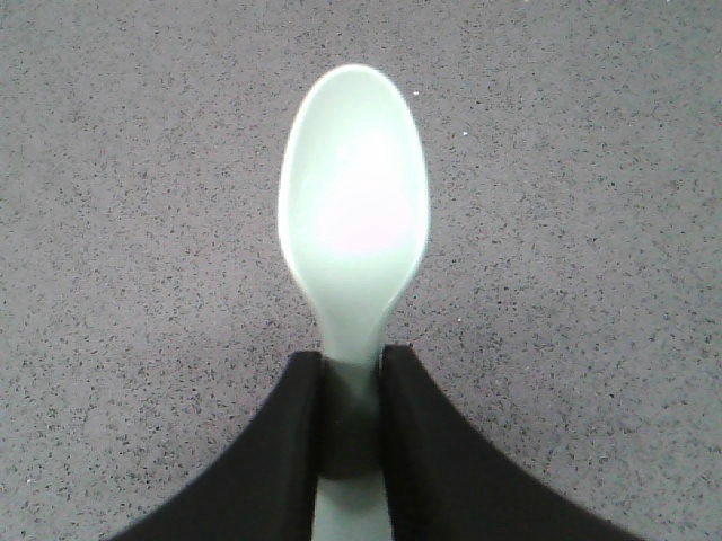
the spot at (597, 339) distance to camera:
36 centimetres
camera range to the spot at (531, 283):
37 centimetres
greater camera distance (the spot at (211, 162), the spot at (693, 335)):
the spot at (211, 162)
